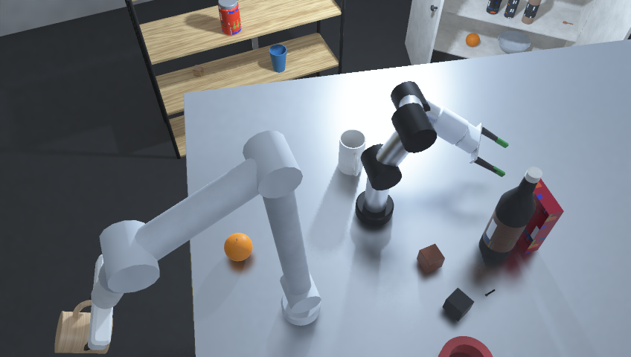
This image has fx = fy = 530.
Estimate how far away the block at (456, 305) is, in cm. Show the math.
Real span ≈ 5.7 cm
Edges: (449, 313), (466, 295)
Span in the image = √((466 − 449)² + (313 − 295)²) = 25 px
Depth = focal length × real span ÷ span in the image = 530 × 5.7 ÷ 25 = 120.8 cm
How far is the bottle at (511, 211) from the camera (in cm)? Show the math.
Real span ≈ 7.2 cm
Edges: (498, 204), (527, 221)
Span in the image = √((527 − 498)² + (221 − 204)²) = 34 px
Depth = focal length × real span ÷ span in the image = 530 × 7.2 ÷ 34 = 112.2 cm
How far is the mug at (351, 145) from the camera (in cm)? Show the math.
Real span ≈ 12.2 cm
Edges: (350, 174), (353, 128)
Span in the image = √((353 − 350)² + (174 − 128)²) = 46 px
Depth = focal length × real span ÷ span in the image = 530 × 12.2 ÷ 46 = 140.6 cm
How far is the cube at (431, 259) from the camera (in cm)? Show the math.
Real span ≈ 5.5 cm
Edges: (424, 248), (437, 268)
Span in the image = √((437 − 424)² + (268 − 248)²) = 24 px
Depth = focal length × real span ÷ span in the image = 530 × 5.5 ÷ 24 = 121.5 cm
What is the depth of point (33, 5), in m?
3.11
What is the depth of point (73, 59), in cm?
304.0
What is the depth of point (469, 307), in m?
1.19
